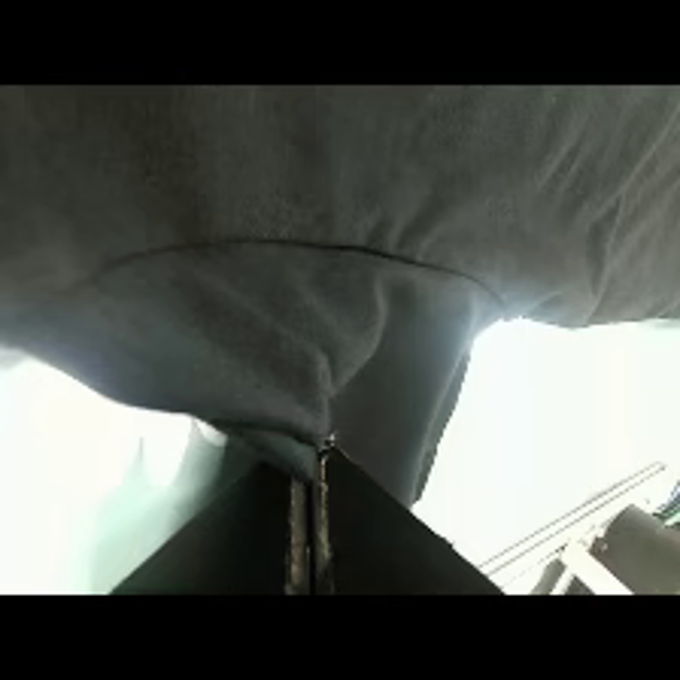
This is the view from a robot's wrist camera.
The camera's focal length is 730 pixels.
<question>Depth to the spot at pixel column 651, row 572, please. Measure in millimetres.</question>
<answer>566</answer>
<question>Camera-to-spot at pixel column 629, row 566 range? Measure in millimetres.</question>
<answer>574</answer>
<question>The spot at pixel column 663, row 541 is how far from the camera? Measure in millimetres.</question>
<answer>576</answer>
<question>Tell me the distance between the camera and the spot at pixel column 654, row 541. Measure in millimetres.</question>
<answer>579</answer>
